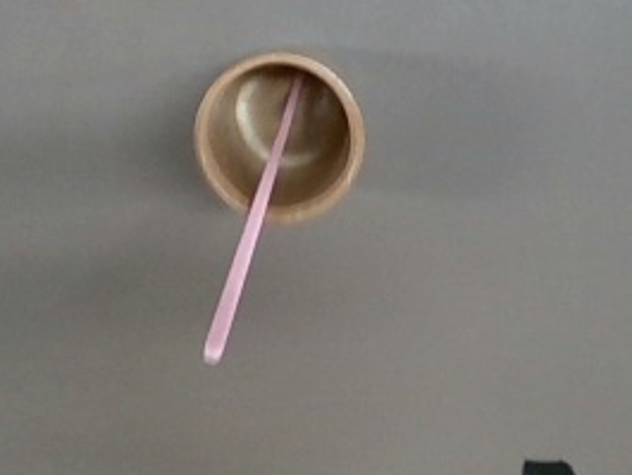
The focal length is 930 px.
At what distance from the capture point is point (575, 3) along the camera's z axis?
21.01 inches

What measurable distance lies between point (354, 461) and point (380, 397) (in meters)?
0.048

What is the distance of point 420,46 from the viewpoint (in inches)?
21.33

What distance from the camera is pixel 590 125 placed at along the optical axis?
21.74 inches

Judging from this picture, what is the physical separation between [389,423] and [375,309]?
0.254 ft

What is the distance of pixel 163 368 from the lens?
599 millimetres

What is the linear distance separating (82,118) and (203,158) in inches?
4.83

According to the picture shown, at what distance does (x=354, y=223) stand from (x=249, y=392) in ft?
0.426

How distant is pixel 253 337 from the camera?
59.2 cm

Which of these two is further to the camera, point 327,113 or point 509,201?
point 509,201

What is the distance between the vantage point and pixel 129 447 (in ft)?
2.014

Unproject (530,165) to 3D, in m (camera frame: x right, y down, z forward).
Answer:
(0.130, -0.044, 0.559)

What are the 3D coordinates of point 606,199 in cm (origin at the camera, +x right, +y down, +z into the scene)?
(17.8, -2.4, 56.4)

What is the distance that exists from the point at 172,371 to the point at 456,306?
18.4 cm

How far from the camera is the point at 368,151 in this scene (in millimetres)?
559

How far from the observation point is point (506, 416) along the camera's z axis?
0.603 meters

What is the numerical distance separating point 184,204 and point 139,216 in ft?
0.096

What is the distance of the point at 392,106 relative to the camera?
0.552 m

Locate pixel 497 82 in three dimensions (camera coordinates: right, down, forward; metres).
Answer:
(0.108, -0.093, 0.546)
